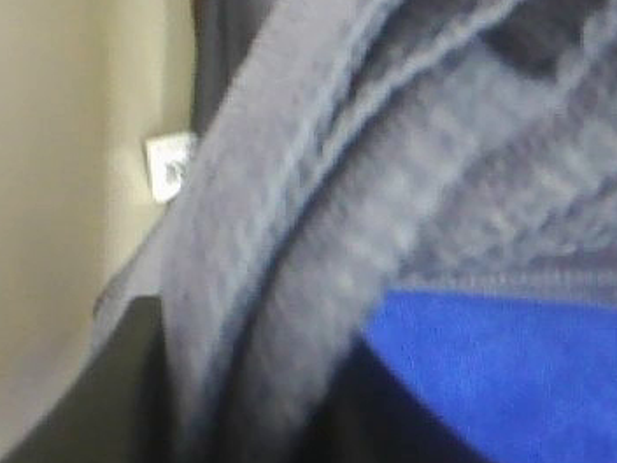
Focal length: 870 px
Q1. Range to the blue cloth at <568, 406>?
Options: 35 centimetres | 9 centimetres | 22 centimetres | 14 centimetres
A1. 35 centimetres

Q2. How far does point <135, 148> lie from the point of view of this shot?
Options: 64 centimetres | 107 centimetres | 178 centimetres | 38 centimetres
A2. 38 centimetres

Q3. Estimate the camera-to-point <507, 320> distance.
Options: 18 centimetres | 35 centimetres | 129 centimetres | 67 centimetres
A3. 35 centimetres

